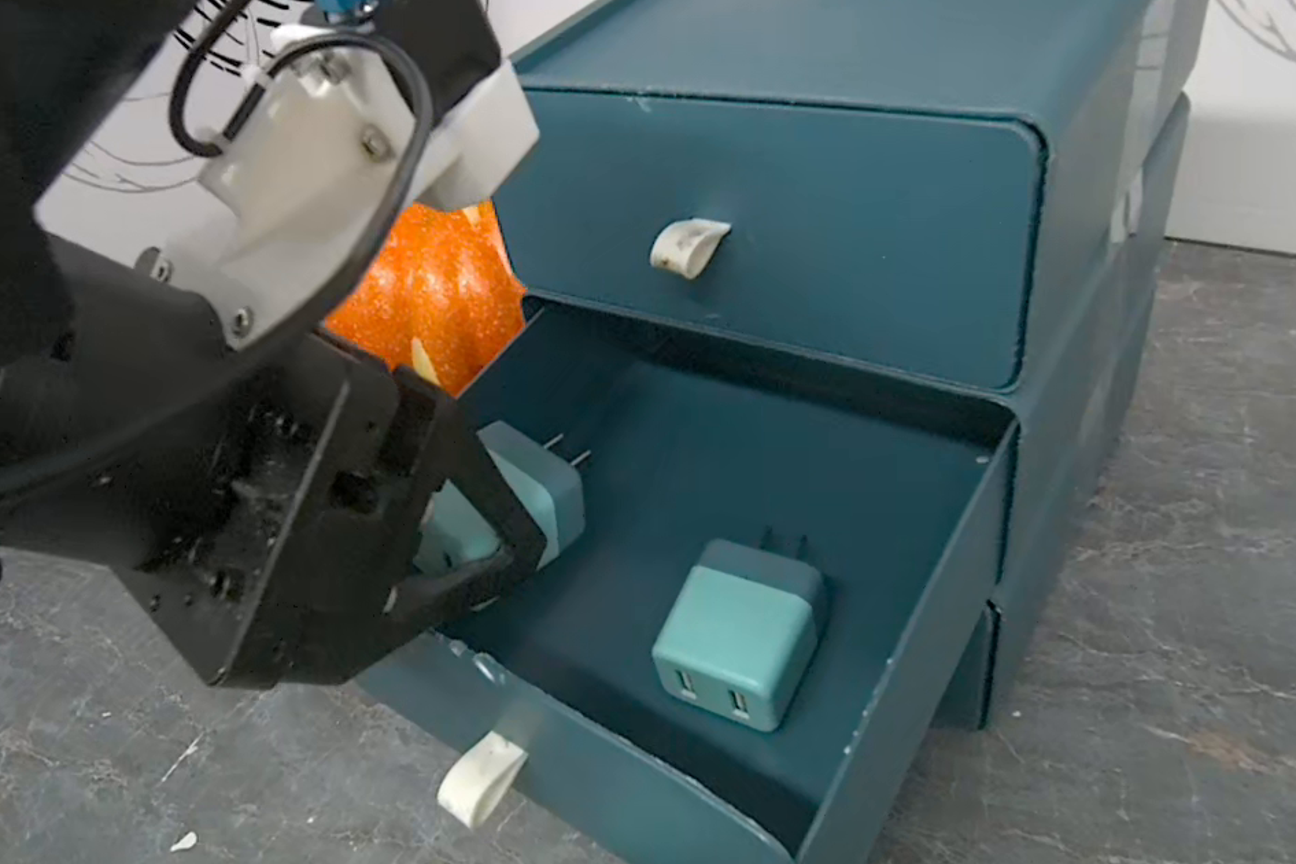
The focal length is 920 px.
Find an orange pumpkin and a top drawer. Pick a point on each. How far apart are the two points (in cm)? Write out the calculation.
Orange pumpkin: pixel (435, 306), depth: about 47.7 cm
Top drawer: pixel (874, 261), depth: about 25.2 cm
Gap in the image plane: about 16.4 cm
Depth gap = 47.7 - 25.2 = 22.5 cm
Total distance = sqrt(gap in the image plane^2 + depth gap^2) = sqrt(16.4^2 + 22.5^2) = 27.8 cm
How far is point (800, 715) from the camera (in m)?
0.28
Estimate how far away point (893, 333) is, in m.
0.26
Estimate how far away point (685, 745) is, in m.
0.28
